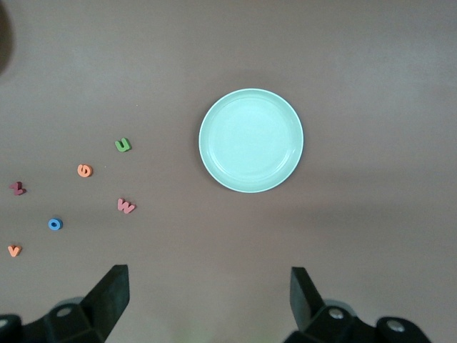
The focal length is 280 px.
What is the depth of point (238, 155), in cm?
55.1
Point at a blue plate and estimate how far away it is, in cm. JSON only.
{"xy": [251, 131], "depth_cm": 54.1}
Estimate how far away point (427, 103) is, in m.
0.531
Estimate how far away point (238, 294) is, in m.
0.623
